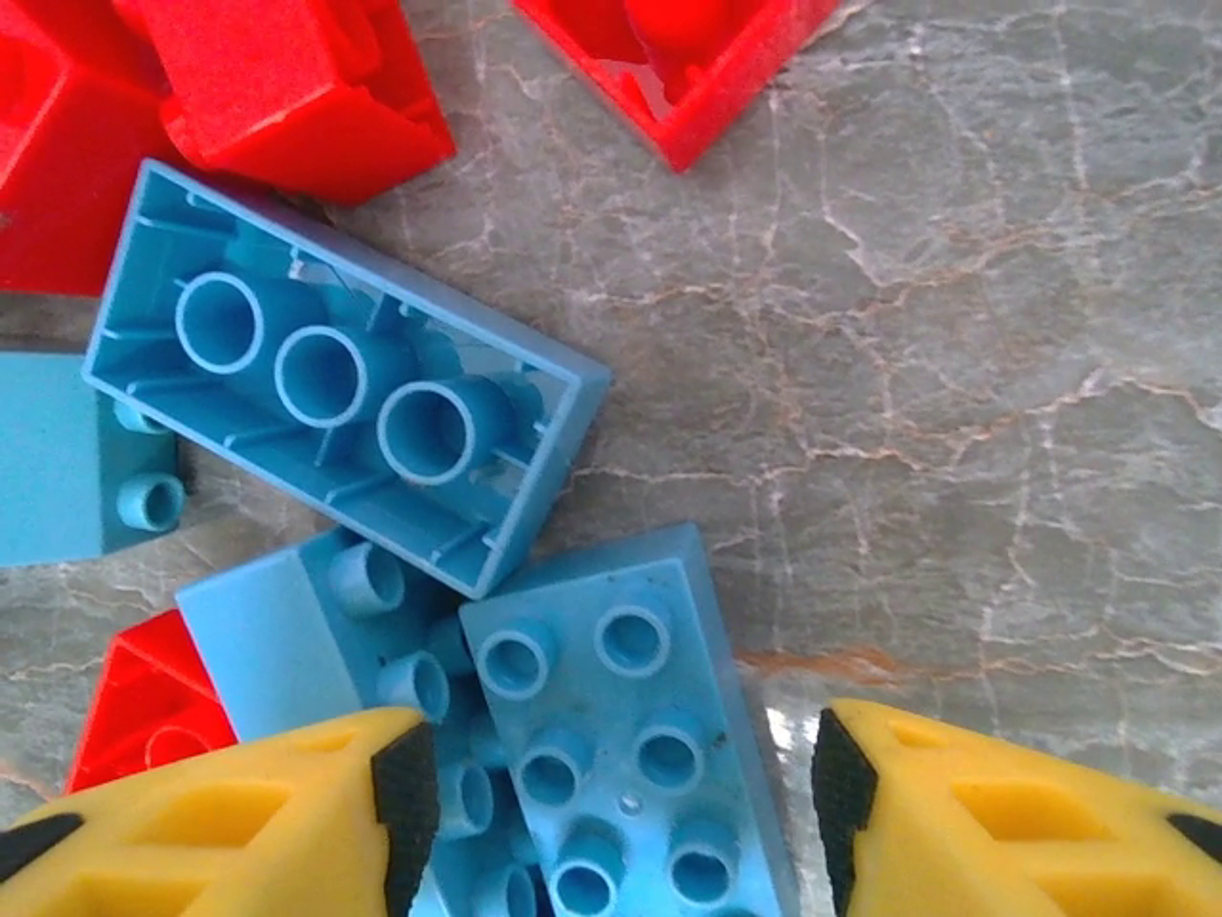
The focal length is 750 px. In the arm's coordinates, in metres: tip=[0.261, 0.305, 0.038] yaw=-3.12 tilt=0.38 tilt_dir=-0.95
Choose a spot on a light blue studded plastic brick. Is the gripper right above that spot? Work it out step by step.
Light blue studded plastic brick: pixel (621, 746)
Where the gripper would land: (629, 715)
Error right in the image ~ -0.001 m
Error up in the image ~ -0.005 m
Image right, in the arm's axes = (cos(yaw), sin(yaw)) = (cos(-3.12), sin(-3.12)) = (-1.000, -0.022)
Image up, in the arm's axes = (-sin(yaw), cos(yaw)) = (0.022, -1.000)
Move = error right * image right + error up * image up = -0.001 * (-1.000, -0.022) + (-0.005) * (0.022, -1.000) = (0.001, 0.005) m
Goal = tip + move = (0.261, 0.305) + (0.001, 0.005) = (0.262, 0.310) m
Distance to move = sqrt(0.001**2 + 0.005**2) = 0.005 m
Lined up (within 0.02 m)? 0.005 < 0.02, so yes
